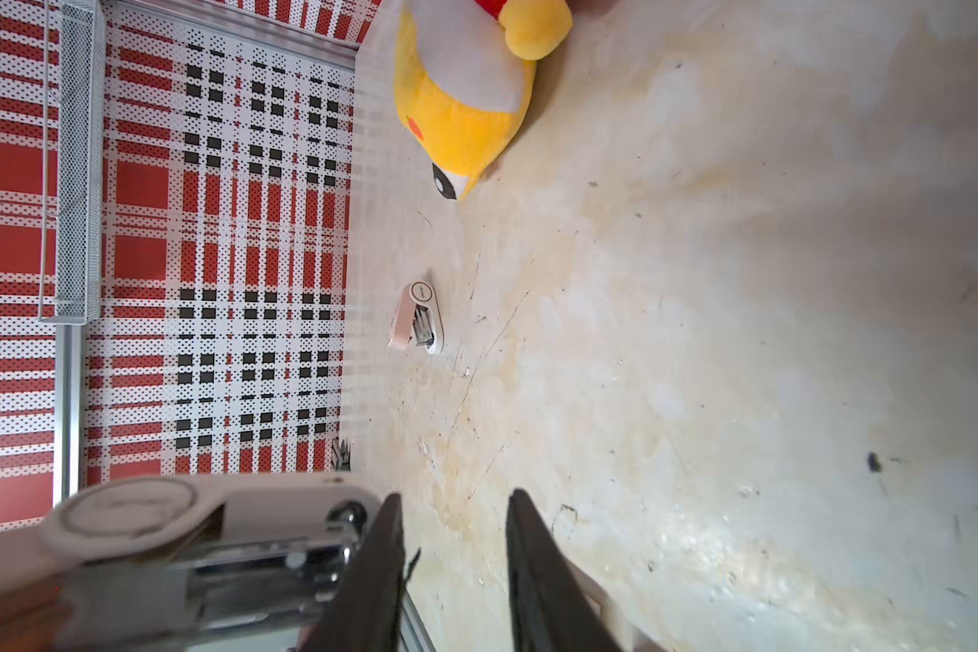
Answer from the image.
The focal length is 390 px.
If you crop this photo a little at a time from the bottom edge, which of the yellow-and-red plush toy or the pink stapler gets cut off first? the pink stapler
Leaving out the nearer of the yellow-and-red plush toy and the pink stapler to the camera, is the pink stapler the one left? yes
